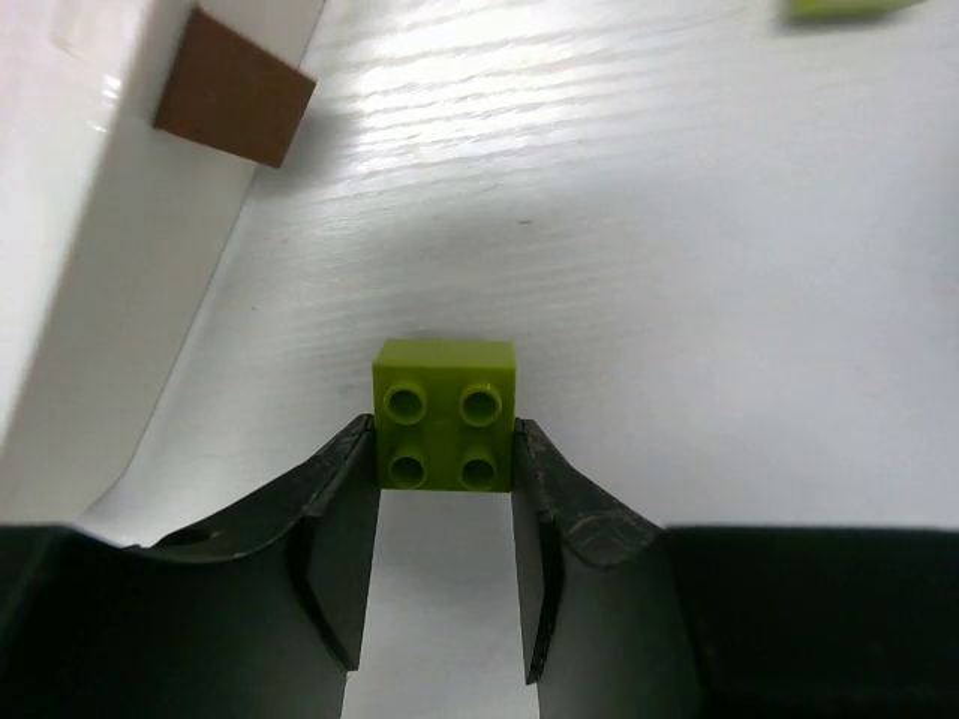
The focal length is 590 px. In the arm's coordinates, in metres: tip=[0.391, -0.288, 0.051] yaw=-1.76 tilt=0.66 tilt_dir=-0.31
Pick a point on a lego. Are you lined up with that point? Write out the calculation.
Lego: pixel (444, 393)
Where the gripper would land, going straight down: (447, 431)
Gap right in the image ~ -0.002 m
Gap up in the image ~ 0.015 m
Image right, in the arm's axes = (cos(yaw), sin(yaw)) = (cos(-1.76), sin(-1.76)) = (-0.188, -0.982)
Image up, in the arm's axes = (-sin(yaw), cos(yaw)) = (0.982, -0.188)
Move = gap right * image right + gap up * image up = -0.002 * (-0.188, -0.982) + 0.015 * (0.982, -0.188) = (0.015, -0.001) m
New position = tip + move = (0.391, -0.288) + (0.015, -0.001) = (0.406, -0.289) m
Distance to move = sqrt(0.015**2 + (-0.001)**2) = 0.015 m
Lined up (within 0.02 m)? 0.015 < 0.02, so yes
